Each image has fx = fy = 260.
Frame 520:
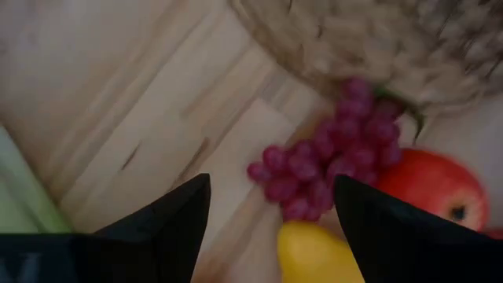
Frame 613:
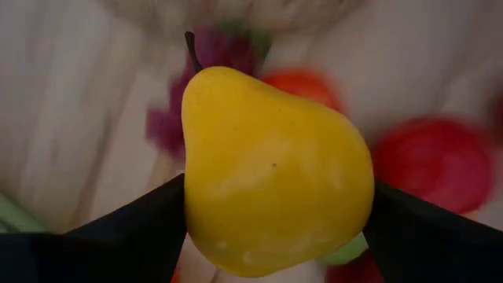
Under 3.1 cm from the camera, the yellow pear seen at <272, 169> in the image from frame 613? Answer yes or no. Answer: No.
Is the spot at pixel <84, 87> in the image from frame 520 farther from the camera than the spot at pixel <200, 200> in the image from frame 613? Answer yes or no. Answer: Yes.
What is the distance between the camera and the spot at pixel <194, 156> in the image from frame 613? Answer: About 8.7 cm.
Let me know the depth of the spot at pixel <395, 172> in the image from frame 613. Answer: About 19.1 cm.
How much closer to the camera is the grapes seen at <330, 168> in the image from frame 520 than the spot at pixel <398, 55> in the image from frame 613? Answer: 6.5 cm.
